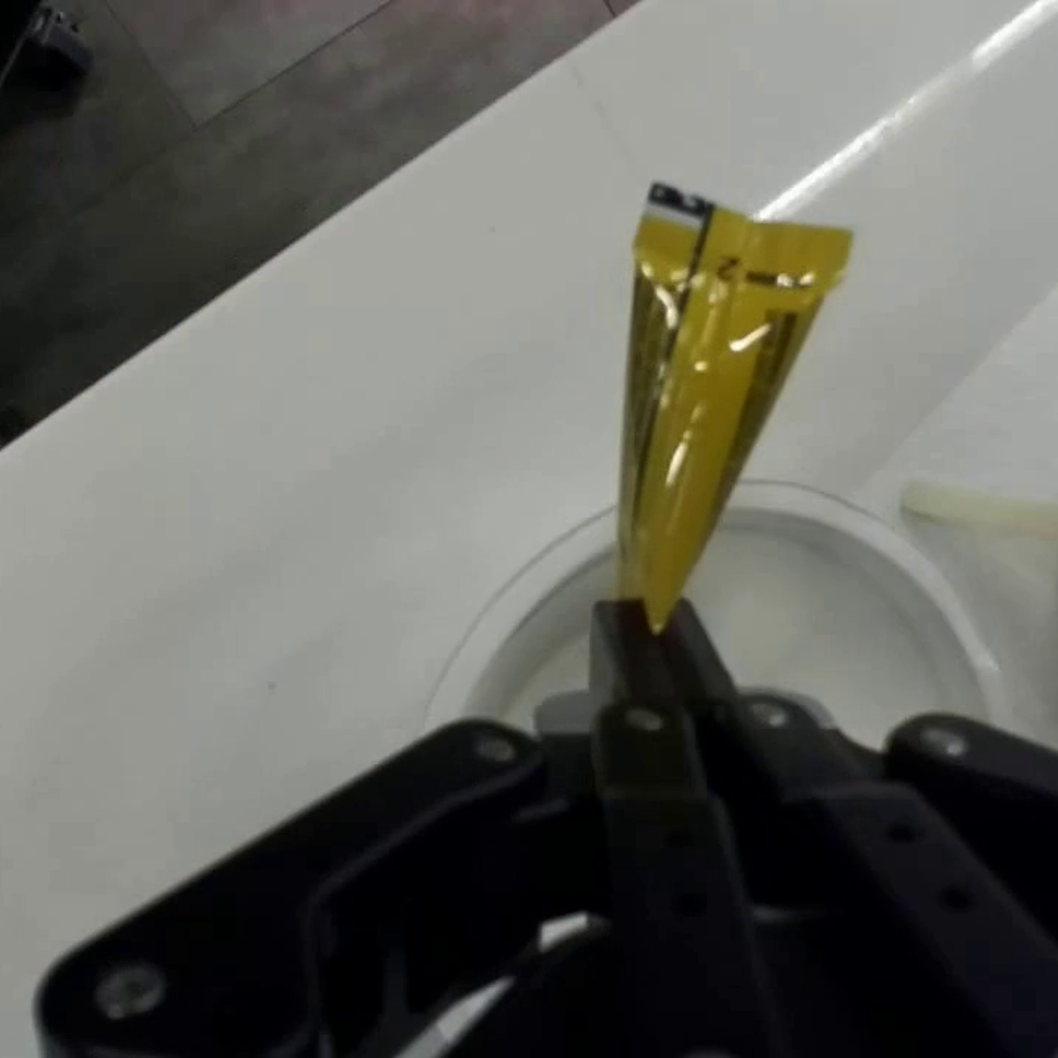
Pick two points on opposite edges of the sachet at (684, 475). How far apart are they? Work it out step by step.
True size ≈ 5.7 cm
Opposite edges: (648, 621), (749, 219)
Size in pixels = √((749 − 648)² + (621 − 219)²) = 414 px
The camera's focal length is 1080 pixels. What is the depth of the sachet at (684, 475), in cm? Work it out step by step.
Depth = focal length × true size ÷ size in pixels = 1080 × 5.7 ÷ 414 = 14.9 cm
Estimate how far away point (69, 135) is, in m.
1.085
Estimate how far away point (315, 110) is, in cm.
114.2
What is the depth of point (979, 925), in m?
0.085
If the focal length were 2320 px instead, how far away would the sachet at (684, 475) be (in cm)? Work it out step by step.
Depth = focal length × true size ÷ size in pixels = 2320 × 5.7 ÷ 414 = 31.9 cm
